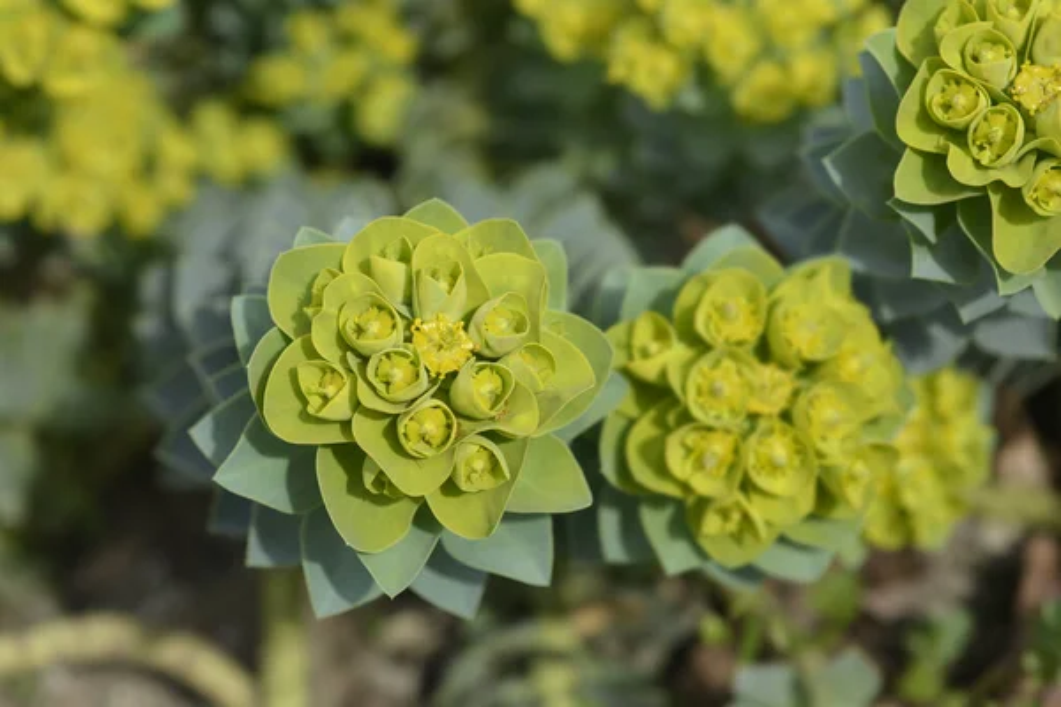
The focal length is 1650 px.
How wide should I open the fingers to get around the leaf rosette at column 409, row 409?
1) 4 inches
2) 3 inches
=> 2
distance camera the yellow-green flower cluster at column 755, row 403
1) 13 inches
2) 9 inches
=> 1
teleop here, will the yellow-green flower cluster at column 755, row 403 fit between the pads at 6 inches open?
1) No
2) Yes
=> 2
